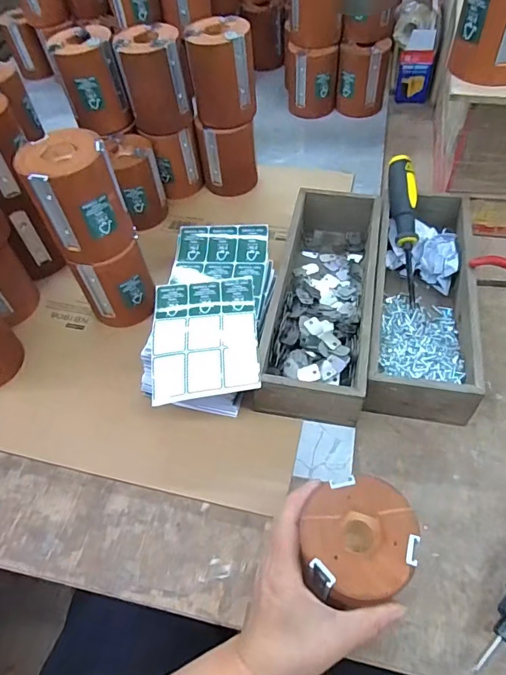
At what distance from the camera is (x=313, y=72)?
0.73 m

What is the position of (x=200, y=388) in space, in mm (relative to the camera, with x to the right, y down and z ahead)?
(-48, 46, 411)

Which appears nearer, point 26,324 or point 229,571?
point 229,571

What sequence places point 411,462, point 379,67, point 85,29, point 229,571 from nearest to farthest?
point 229,571 < point 411,462 < point 85,29 < point 379,67

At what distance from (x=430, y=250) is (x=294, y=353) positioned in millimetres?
209

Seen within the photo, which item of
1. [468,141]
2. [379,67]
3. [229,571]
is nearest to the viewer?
[229,571]

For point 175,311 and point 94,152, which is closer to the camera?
point 94,152

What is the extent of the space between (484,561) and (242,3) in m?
0.95

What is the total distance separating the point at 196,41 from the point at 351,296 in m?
0.34

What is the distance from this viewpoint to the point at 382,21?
2.289 ft

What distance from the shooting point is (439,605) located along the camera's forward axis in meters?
0.36

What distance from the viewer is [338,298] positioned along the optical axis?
522 millimetres

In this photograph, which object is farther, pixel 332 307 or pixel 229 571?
pixel 332 307

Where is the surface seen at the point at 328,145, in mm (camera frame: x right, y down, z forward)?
(130, -330, 784)

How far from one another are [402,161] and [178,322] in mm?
333

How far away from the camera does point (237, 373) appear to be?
0.41m

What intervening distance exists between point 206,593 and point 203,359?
7.77 inches

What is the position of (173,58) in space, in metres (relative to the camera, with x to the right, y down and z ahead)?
(-0.095, -0.333, 0.544)

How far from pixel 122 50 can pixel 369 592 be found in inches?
23.51

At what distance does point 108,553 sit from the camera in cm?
39.9

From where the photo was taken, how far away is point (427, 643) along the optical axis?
13.58 inches

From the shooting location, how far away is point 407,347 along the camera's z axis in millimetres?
471

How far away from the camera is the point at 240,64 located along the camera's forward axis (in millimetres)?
548
